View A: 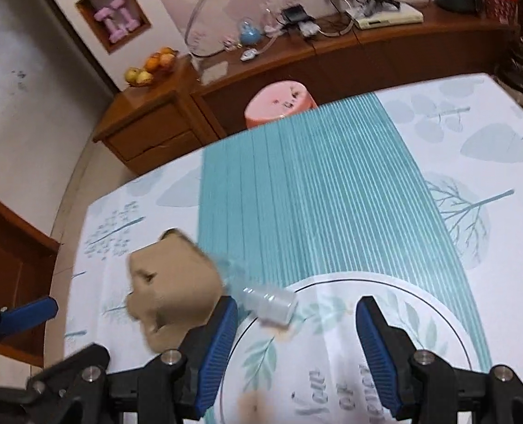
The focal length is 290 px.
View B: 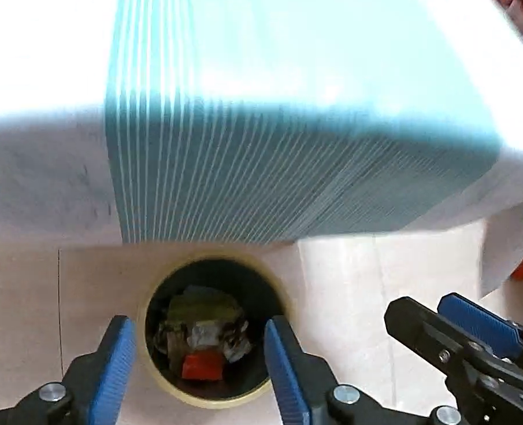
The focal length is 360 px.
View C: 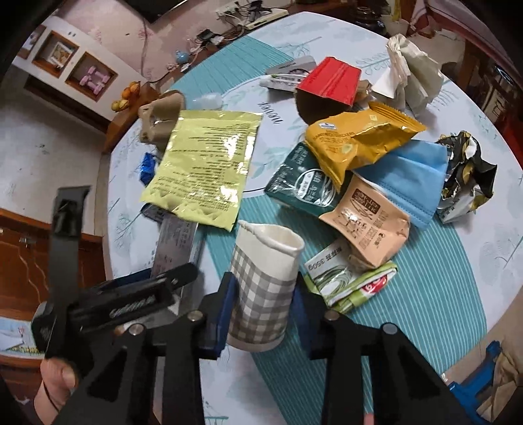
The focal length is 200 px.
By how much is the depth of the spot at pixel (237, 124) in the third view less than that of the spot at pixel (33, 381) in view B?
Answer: 34.3 cm
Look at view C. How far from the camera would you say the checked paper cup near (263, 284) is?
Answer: 10.3 cm
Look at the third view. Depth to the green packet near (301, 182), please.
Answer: 14.9 cm
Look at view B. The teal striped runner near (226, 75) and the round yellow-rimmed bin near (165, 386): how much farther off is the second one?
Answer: 30.2 cm
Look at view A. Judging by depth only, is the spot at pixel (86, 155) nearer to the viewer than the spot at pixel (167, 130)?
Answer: no
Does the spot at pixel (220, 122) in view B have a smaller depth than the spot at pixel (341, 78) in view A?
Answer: yes
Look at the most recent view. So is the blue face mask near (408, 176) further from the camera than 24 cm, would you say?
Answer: no
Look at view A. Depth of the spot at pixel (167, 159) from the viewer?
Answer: 133.1 cm
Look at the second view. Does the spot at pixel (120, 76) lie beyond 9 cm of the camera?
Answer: yes
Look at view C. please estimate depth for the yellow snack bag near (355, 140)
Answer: 11.1 cm
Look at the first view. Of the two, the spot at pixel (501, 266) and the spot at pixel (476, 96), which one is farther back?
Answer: the spot at pixel (476, 96)
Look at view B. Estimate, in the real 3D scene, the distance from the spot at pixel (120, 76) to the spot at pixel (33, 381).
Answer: 72.5 cm
